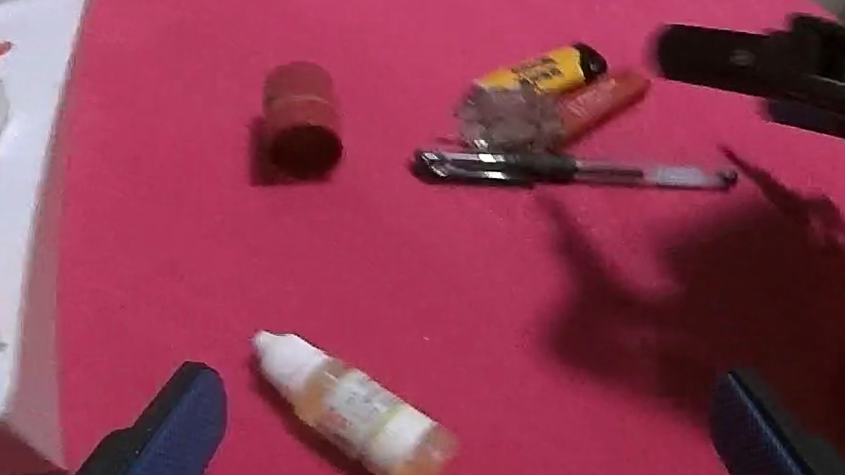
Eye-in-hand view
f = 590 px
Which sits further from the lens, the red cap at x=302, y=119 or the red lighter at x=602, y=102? The red lighter
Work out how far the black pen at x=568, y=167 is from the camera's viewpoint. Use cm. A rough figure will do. 24 centimetres
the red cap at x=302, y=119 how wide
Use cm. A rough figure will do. 3 centimetres
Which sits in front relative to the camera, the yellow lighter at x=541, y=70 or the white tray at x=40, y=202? The white tray
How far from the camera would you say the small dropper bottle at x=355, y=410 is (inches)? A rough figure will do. 5 inches
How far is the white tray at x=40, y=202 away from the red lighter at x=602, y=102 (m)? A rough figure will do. 0.23 metres
